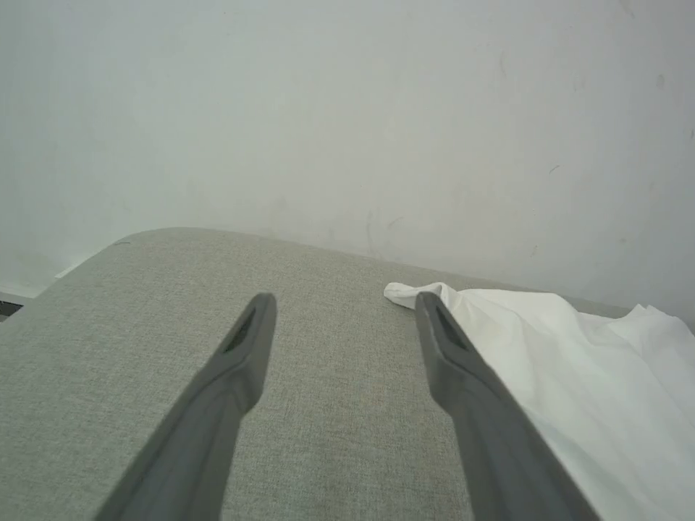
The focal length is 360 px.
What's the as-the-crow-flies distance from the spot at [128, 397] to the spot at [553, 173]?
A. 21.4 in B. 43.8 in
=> A. 21.4 in
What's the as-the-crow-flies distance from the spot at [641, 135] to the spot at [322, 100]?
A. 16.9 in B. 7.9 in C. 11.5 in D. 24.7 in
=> A. 16.9 in
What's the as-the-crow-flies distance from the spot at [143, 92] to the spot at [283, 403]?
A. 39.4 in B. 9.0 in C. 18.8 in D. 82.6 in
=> C. 18.8 in
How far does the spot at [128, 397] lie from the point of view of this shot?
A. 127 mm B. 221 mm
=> B. 221 mm
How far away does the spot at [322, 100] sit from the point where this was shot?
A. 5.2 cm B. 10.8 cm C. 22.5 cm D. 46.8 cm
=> D. 46.8 cm
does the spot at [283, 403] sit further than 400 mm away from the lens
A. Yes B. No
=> B. No
